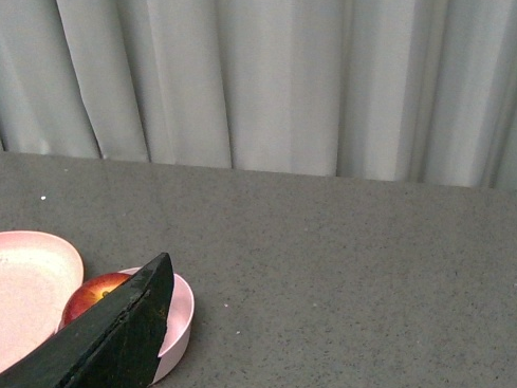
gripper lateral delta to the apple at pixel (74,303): 21 centimetres left.
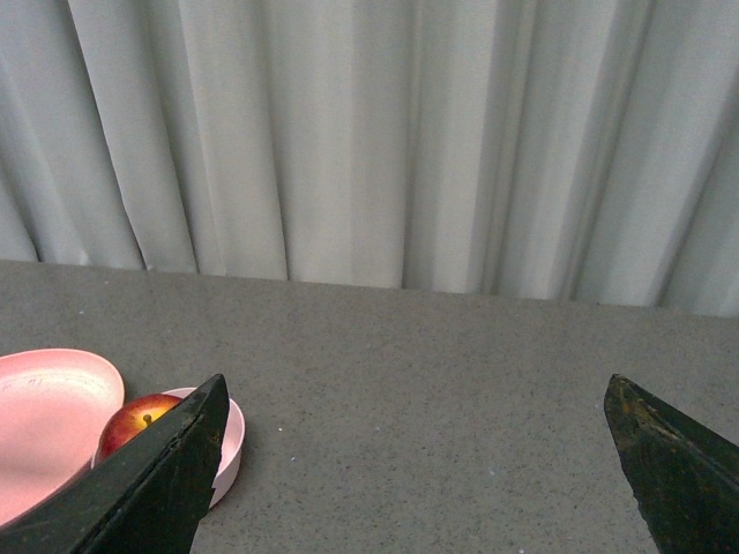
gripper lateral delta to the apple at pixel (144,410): 19 centimetres left.
